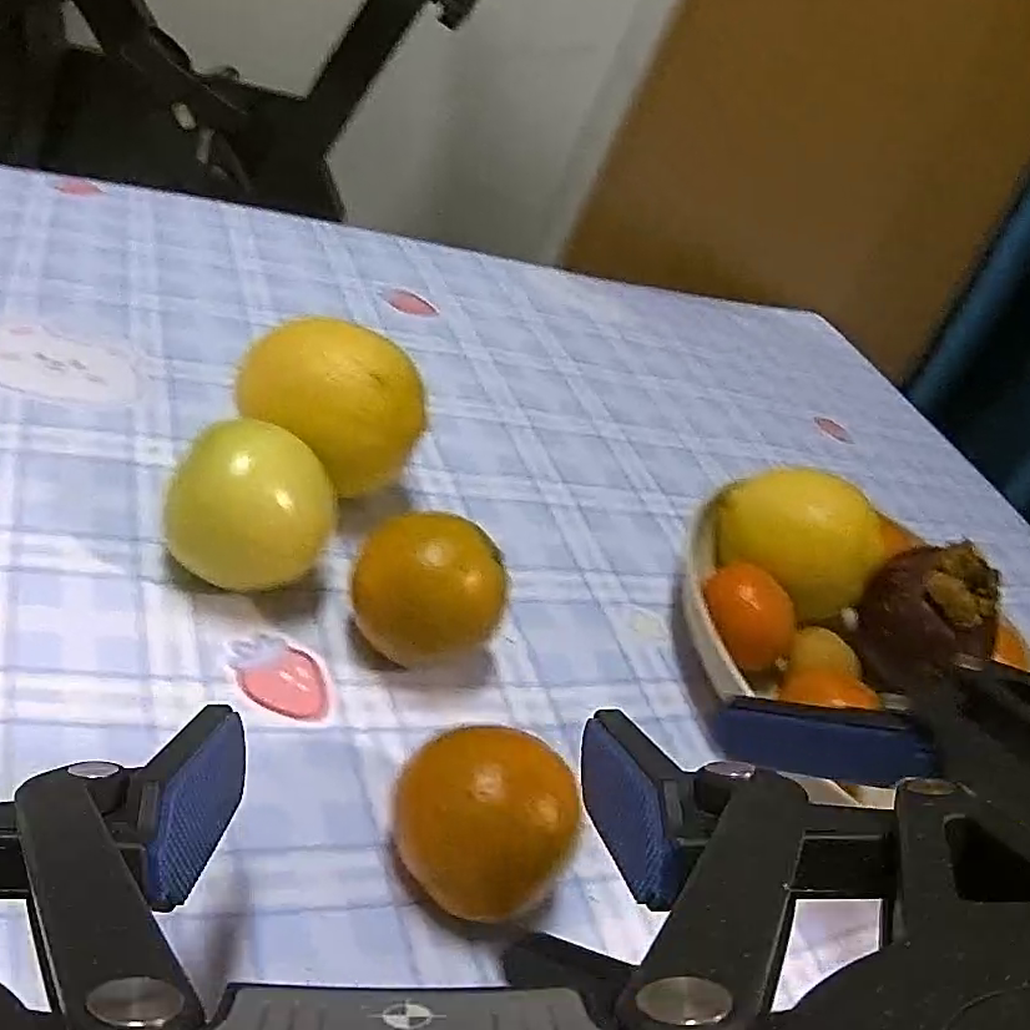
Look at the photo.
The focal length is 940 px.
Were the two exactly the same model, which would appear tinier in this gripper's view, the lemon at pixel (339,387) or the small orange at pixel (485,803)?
The lemon.
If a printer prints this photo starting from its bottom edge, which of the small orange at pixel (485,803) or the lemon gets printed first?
The small orange.
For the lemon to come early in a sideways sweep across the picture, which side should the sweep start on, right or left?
Left.
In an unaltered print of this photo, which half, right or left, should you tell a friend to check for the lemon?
Left.
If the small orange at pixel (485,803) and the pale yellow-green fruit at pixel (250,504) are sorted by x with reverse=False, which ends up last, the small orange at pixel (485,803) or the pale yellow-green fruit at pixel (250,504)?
The small orange.
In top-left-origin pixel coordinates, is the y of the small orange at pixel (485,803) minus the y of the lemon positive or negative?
Positive.
